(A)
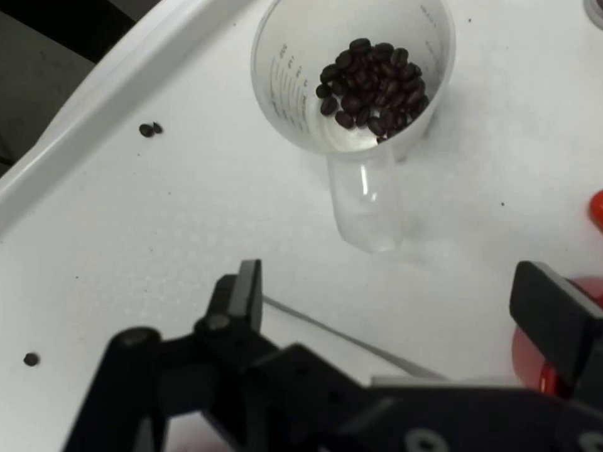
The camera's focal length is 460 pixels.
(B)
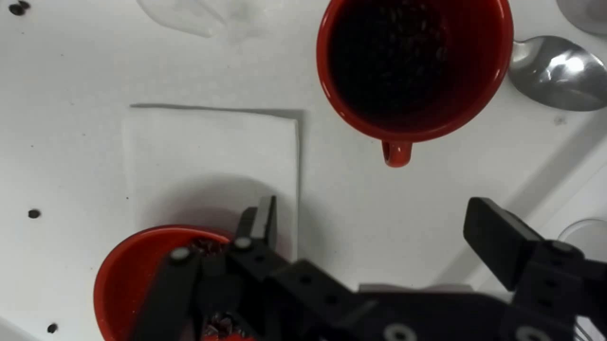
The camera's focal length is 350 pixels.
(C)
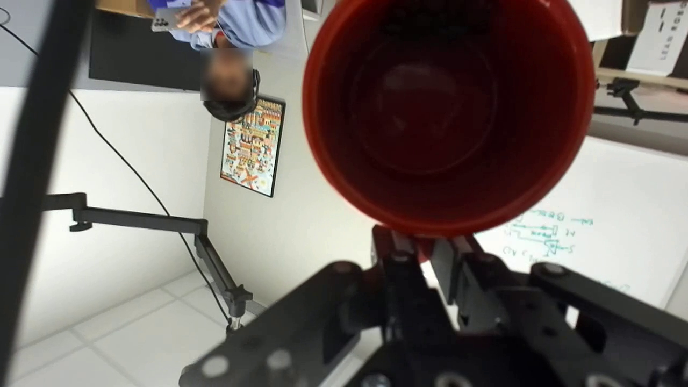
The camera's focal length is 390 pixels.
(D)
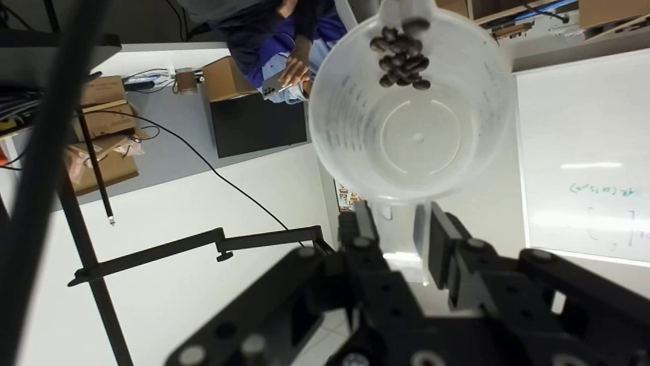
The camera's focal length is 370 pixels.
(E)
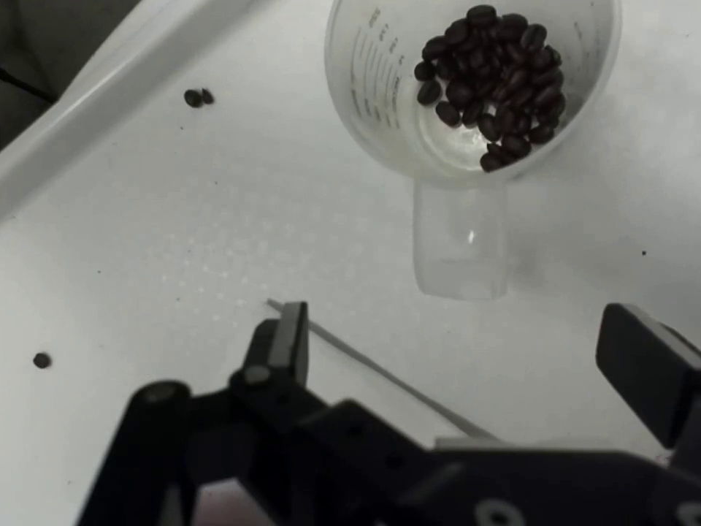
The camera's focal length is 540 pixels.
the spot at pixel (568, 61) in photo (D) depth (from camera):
1603 mm
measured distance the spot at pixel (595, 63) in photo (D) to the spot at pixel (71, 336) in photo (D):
2685 mm
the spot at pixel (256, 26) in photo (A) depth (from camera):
287 mm
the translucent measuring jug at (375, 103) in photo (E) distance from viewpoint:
209 mm
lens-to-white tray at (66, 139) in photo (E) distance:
284 mm
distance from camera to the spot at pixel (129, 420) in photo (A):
85 mm
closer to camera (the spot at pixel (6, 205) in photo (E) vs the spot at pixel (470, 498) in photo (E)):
the spot at pixel (470, 498) in photo (E)
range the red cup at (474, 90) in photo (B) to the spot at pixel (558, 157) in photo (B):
114 mm
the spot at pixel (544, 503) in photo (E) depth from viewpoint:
85 mm
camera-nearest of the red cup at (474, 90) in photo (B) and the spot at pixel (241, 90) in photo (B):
the red cup at (474, 90) in photo (B)
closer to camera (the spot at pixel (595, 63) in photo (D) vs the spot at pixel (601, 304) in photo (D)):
the spot at pixel (601, 304) in photo (D)
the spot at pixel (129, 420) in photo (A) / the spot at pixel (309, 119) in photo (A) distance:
218 mm
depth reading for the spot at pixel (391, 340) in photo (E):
253 mm
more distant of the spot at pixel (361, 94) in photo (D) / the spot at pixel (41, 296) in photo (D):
the spot at pixel (41, 296) in photo (D)
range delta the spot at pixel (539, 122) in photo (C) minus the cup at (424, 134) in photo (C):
-39 mm
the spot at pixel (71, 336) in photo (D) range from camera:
1837 mm
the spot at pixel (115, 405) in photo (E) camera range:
304 mm
